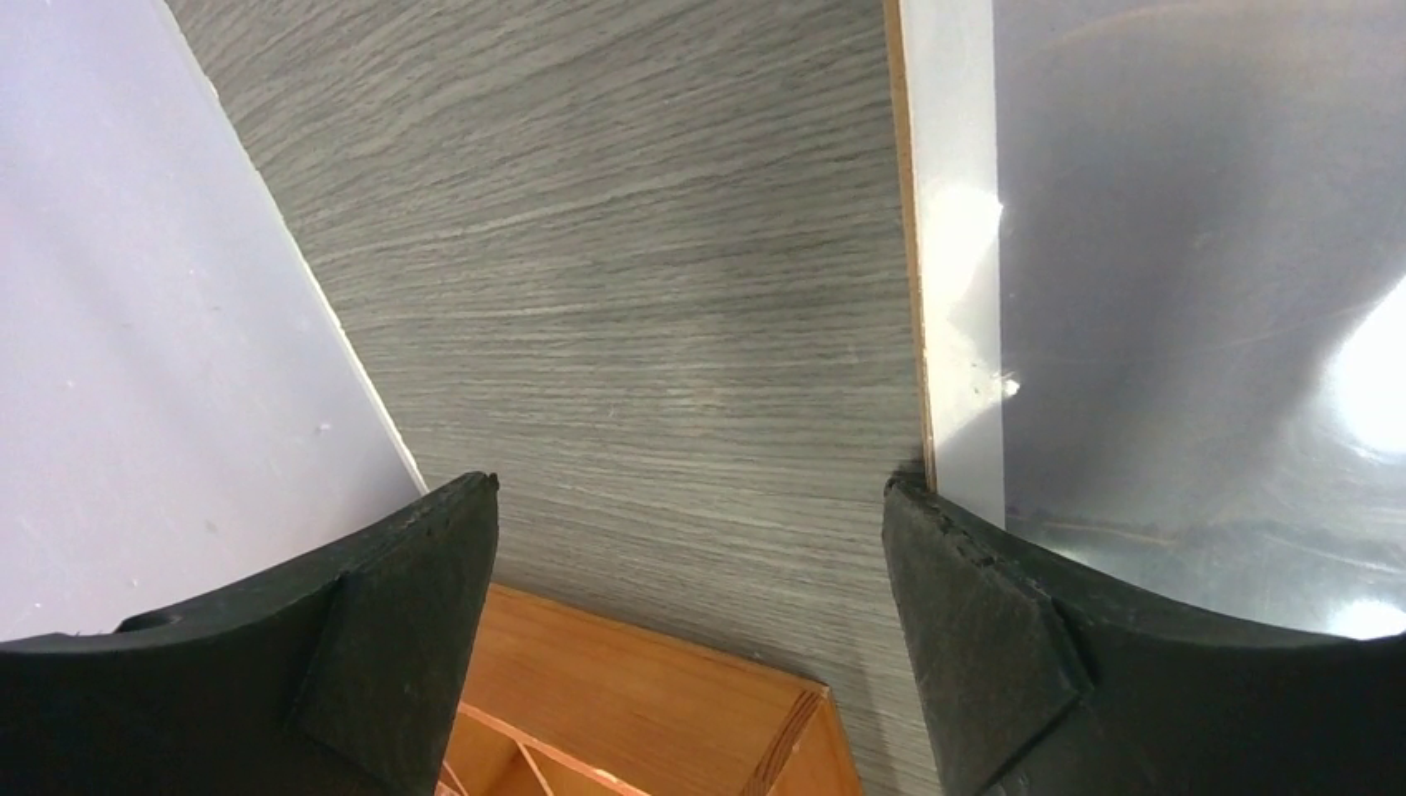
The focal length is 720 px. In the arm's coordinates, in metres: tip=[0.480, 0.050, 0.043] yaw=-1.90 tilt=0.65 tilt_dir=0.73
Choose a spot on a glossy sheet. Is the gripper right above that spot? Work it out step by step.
Glossy sheet: at (1197, 302)
Spot straight below the gripper: (747, 433)
Error right in the picture ≈ 0.075 m
Error up in the picture ≈ 0.054 m
Picture right, in the arm's axes = (cos(yaw), sin(yaw)) = (cos(-1.90), sin(-1.90)) = (-0.323, -0.946)
Picture up, in the arm's axes = (-sin(yaw), cos(yaw)) = (0.946, -0.323)
Move = error right * picture right + error up * picture up = 0.075 * (-0.323, -0.946) + 0.054 * (0.946, -0.323) = (0.027, -0.088) m
New position = tip + move = (0.480, 0.050) + (0.027, -0.088) = (0.507, -0.038) m
Length of the move = sqrt(0.027^2 + (-0.088)^2) = 0.092 m
Lined up (within 0.02 m)? 0.092 >= 0.02, so no
